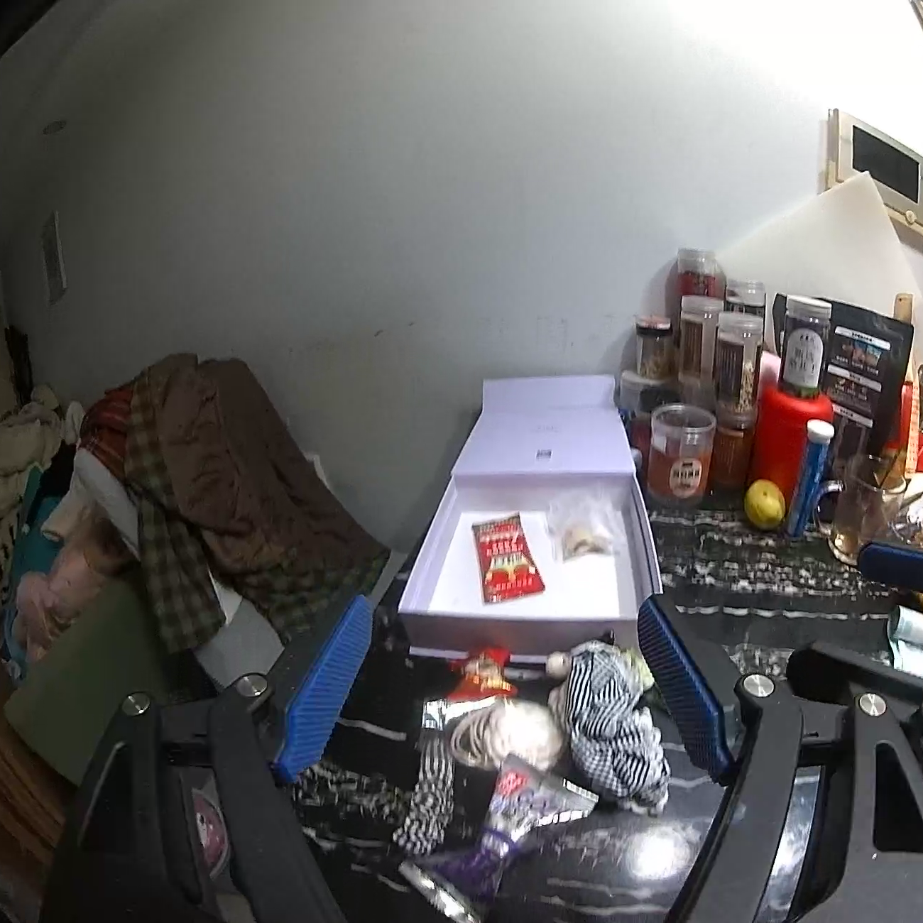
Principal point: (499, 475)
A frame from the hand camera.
Operator: If the camera's axes are x forward, y left, z up, what are the coordinates of the red snack packet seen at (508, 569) relative to the camera, in millimeters?
Robot: 449, -8, -92
